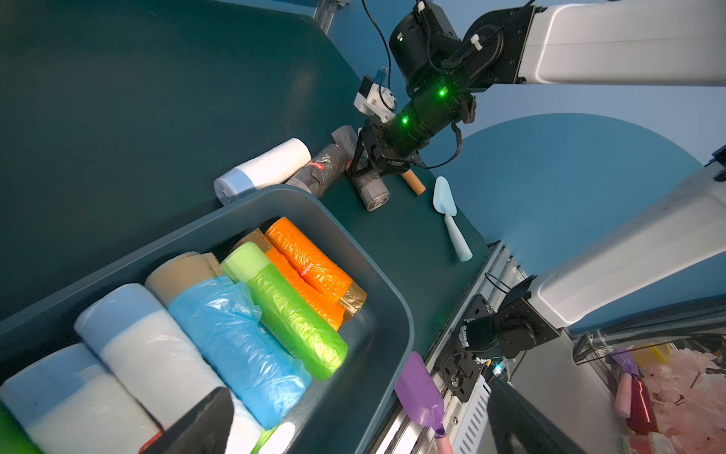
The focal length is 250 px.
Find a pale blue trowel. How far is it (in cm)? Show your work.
Pixel: (444, 205)
Opposite edges: (436, 179), (463, 261)
Span in the image = sqrt((463 - 436)**2 + (261 - 179)**2) = 86 px
Physical span ~ 18.6 cm
Depth = focal length * physical span / span in the image = 250 * 18.6 / 86 = 54.1 cm
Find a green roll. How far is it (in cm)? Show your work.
Pixel: (293, 322)
Opposite edges: (231, 253), (337, 368)
Span in the image = sqrt((337 - 231)**2 + (368 - 253)**2) = 156 px
Physical span ~ 14.7 cm
Depth = focal length * physical span / span in the image = 250 * 14.7 / 156 = 23.6 cm
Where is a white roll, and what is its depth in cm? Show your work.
Pixel: (268, 169)
Opposite edges: (217, 196), (308, 149)
Span in the image = sqrt((308 - 217)**2 + (196 - 149)**2) = 102 px
Physical span ~ 14.6 cm
Depth = focal length * physical span / span in the image = 250 * 14.6 / 102 = 35.8 cm
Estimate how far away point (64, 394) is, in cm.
15.2
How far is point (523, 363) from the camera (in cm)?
50.2
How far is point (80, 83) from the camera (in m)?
0.306
